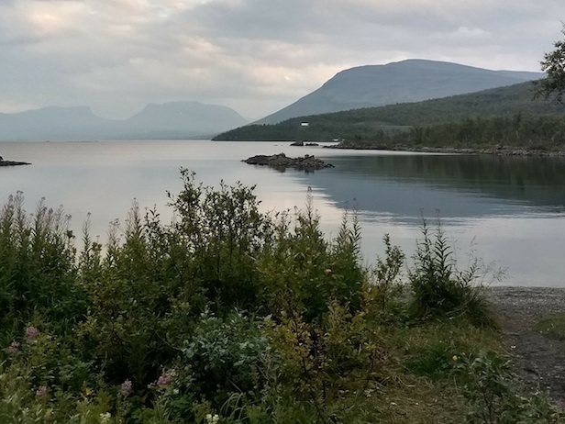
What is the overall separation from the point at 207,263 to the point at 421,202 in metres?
30.1

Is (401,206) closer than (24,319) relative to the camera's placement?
No

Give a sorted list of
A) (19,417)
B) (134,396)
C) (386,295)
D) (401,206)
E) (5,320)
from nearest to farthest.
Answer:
(19,417) → (134,396) → (5,320) → (386,295) → (401,206)

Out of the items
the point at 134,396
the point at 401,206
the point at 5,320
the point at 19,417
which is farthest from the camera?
the point at 401,206

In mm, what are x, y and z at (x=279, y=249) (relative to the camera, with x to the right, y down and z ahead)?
(-35, 401, 5954)

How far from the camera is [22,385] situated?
149 inches

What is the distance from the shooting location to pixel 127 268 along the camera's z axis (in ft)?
20.2

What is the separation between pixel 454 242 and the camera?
62.7 ft

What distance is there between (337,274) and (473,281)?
763cm

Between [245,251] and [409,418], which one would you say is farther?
[245,251]

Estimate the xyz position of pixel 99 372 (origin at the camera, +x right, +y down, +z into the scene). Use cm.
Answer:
(-157, 137, 470)

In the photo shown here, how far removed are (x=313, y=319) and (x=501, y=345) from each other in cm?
236

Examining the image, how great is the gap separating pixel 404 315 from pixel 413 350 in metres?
1.18

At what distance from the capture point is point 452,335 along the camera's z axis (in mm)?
6519

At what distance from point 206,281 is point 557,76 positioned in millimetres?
6256

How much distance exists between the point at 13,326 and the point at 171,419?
229cm

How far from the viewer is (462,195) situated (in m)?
38.8

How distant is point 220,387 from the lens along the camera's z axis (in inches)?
174

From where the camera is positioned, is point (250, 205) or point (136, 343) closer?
point (136, 343)

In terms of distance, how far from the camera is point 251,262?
6.42m

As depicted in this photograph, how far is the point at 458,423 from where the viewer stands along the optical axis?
3983 millimetres

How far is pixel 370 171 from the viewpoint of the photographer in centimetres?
6525

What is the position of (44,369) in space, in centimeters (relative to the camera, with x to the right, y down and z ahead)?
(-187, 123, 428)
